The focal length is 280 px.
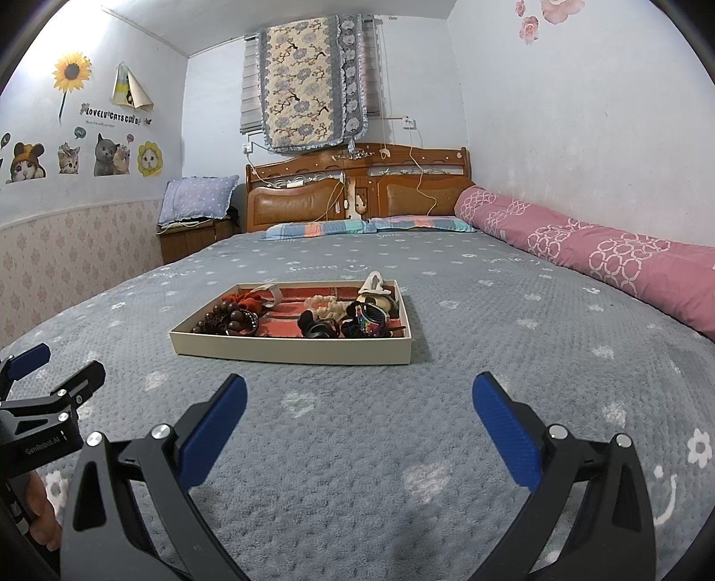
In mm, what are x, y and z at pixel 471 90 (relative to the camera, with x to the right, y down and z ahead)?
(873, -1568, 1572)

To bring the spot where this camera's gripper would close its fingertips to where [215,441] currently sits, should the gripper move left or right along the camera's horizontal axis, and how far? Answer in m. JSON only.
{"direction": "left", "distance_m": 0.049}

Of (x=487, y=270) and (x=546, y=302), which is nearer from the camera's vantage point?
(x=546, y=302)

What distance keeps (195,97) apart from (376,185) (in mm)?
2005

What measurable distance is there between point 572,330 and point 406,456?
329 mm

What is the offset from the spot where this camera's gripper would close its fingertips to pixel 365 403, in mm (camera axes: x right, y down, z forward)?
(5, 70, 121)

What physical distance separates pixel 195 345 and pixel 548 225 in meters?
1.16

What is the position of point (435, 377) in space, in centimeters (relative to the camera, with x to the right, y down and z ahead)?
(8.2, 9.1, 27.9)

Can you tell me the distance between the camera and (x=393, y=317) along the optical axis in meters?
0.43

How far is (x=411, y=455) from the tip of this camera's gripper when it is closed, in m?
0.11

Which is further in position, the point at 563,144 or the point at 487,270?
the point at 563,144

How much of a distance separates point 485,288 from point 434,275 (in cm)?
14.7

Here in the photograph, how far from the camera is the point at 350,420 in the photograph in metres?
0.23

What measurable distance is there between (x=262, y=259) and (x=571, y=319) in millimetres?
972

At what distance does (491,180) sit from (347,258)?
1337 millimetres

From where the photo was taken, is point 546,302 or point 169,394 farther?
point 546,302

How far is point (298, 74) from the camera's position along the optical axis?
1689 millimetres

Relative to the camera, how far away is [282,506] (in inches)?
5.45

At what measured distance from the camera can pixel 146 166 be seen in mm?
1517

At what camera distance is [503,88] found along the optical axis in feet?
3.75

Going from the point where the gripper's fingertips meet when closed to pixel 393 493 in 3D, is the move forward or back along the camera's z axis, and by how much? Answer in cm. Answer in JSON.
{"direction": "forward", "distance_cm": 2.0}

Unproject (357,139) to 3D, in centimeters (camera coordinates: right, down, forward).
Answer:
(-0.9, -111.6, 178.0)

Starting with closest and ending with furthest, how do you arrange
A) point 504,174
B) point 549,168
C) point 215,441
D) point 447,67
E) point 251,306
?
point 215,441
point 251,306
point 549,168
point 504,174
point 447,67

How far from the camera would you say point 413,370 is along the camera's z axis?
297 millimetres

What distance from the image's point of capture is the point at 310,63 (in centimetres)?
165.3

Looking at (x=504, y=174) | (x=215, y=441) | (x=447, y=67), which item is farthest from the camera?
(x=447, y=67)

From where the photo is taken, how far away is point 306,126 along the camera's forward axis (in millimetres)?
1832
